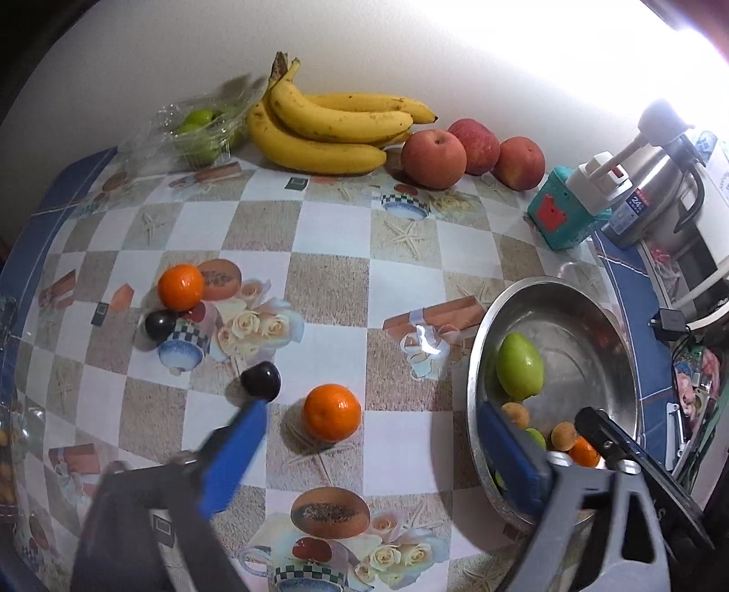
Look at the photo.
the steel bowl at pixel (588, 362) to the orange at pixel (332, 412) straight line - 27.0 centimeters
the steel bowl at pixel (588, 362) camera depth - 23.2 centimeters
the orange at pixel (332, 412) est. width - 3.5 centimeters
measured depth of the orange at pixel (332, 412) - 15.6 centimeters
